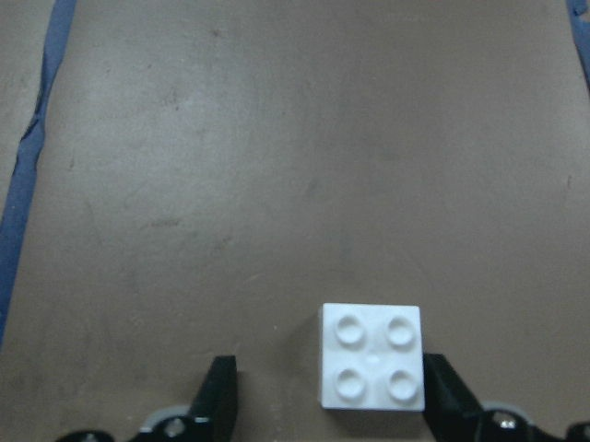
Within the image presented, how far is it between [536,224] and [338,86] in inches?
3.96

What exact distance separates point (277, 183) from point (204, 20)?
0.088 m

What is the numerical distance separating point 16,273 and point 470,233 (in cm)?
17.6

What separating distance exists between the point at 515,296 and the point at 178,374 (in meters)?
0.128

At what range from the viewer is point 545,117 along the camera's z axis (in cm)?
18.6

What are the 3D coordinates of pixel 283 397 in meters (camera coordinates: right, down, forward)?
(-0.006, 0.063, 0.150)

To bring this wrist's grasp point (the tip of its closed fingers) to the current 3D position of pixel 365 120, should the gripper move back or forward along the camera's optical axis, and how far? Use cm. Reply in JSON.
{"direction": "forward", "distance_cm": 2.4}

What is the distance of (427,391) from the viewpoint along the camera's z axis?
0.145 meters

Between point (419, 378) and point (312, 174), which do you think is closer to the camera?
point (419, 378)

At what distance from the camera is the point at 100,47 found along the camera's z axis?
19.1 cm

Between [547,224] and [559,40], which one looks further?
[559,40]

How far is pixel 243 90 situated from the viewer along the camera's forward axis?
18.6cm

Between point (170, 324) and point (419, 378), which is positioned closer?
point (419, 378)

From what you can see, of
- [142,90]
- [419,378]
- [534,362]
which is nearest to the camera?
[419,378]

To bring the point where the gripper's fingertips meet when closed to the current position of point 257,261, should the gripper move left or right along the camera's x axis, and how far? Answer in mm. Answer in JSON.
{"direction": "left", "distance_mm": 27}

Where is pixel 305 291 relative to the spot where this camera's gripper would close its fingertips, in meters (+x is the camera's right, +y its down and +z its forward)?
(-0.009, -0.032, 0.001)

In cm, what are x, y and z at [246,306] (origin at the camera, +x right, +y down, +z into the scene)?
(-2.0, 3.3, 15.9)

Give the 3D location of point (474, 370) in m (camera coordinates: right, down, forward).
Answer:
(0.063, 0.055, 0.154)

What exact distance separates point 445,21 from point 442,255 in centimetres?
11.3

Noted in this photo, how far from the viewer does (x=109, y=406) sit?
0.147 m

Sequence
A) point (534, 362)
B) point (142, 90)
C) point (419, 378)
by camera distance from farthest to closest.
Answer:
point (142, 90) → point (534, 362) → point (419, 378)

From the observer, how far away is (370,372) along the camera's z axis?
0.132 meters

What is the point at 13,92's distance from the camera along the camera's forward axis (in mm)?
183

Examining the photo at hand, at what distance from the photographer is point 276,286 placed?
0.161 metres

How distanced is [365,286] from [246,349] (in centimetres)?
5.0

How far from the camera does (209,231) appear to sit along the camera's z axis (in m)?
0.167

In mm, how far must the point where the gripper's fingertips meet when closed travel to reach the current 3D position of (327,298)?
30
